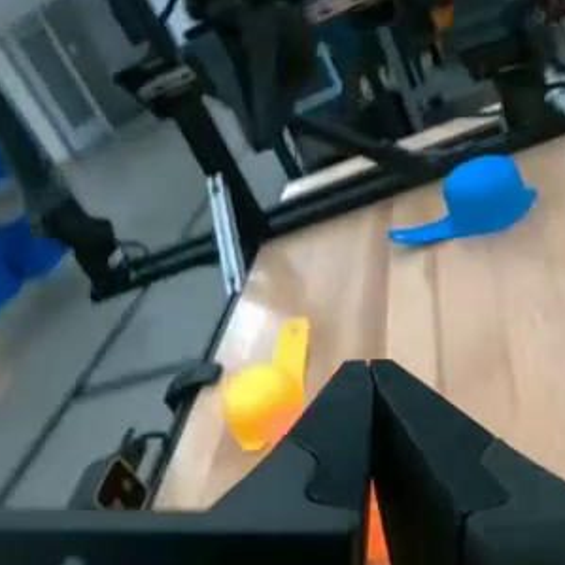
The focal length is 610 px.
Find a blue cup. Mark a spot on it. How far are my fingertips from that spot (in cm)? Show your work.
Where the fingertips would meet: at (363, 383), depth ≈ 10.9 cm
Blue cup: at (482, 199), depth ≈ 54.7 cm
Forward = object depth - fingertip depth = 54.7 - 10.9 = 43.8 cm
Right of the fingertips ≈ 14.9 cm
Down from the fingertips ≈ -8.9 cm
Straight-line distance = √(forward² + right² + down²) = √(43.8² + 14.9² + (-8.9)²) = 47.1 cm
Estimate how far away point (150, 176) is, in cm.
484.1
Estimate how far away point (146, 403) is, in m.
2.223
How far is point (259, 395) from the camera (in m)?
0.453
